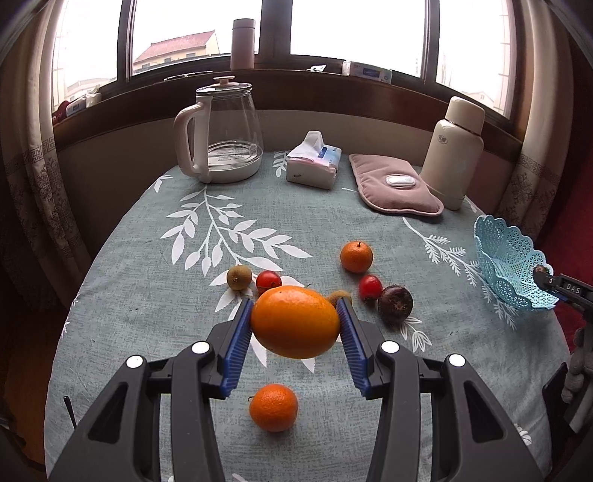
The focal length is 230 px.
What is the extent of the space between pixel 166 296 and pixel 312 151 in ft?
1.209

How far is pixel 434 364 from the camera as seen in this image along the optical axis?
0.067 m

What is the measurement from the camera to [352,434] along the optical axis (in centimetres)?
13.2

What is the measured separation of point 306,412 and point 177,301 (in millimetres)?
171

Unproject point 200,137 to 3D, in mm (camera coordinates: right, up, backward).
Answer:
(-172, 186, -362)

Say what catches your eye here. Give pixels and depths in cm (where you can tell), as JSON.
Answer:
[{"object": "tissue pack", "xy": [315, 163], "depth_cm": 40.4}, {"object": "kiwi", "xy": [238, 277], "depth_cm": 23.3}, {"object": "glass kettle", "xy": [223, 139]}, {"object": "cream thermos", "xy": [454, 150], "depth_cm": 36.2}]

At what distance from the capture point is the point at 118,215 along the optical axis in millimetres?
650

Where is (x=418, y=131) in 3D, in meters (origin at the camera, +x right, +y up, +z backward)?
(0.376, 0.340, -0.584)

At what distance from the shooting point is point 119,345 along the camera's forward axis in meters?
0.162

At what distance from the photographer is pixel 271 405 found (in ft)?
0.412

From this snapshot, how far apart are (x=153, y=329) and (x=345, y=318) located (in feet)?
0.651

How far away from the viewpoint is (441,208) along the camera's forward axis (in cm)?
37.2

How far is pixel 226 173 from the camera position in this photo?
0.414m

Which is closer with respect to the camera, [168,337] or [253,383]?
[253,383]

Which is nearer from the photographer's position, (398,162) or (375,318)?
(375,318)

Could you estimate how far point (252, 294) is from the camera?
0.239m

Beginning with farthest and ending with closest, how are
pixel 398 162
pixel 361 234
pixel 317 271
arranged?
pixel 398 162 → pixel 361 234 → pixel 317 271

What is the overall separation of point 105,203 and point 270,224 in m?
0.715
